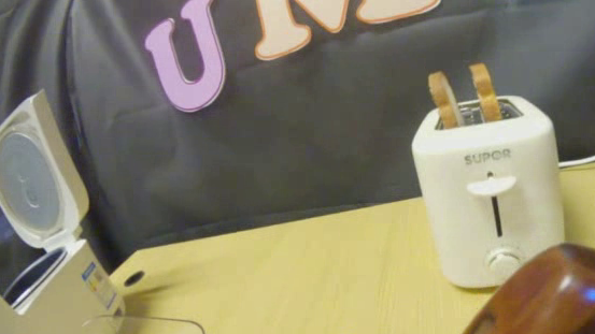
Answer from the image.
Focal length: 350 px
Prompt: Estimate how far from the lens the white toaster near 492,187 is.
Response: The camera is 23.7 centimetres from the white toaster near 492,187.

Prompt: How far away does point 424,69 sit from the point where this was shot?
Response: I'd say 61.1 centimetres.

Prompt: depth of point 163,92
Response: It's roughly 87.3 centimetres from the lens.

Prompt: Is the distance from the camera to point 173,267 greater than the distance to point 557,6? Write 1 for yes and 0 for no.
Response: 1

Prompt: Estimate how far from the lens point 470,255 is.
Response: 27.2 centimetres.

Prompt: Camera distance of point 288,320?
Response: Roughly 36.7 centimetres.

Prompt: How much distance separates the camera from point 252,232?
Response: 68.6 centimetres from the camera.

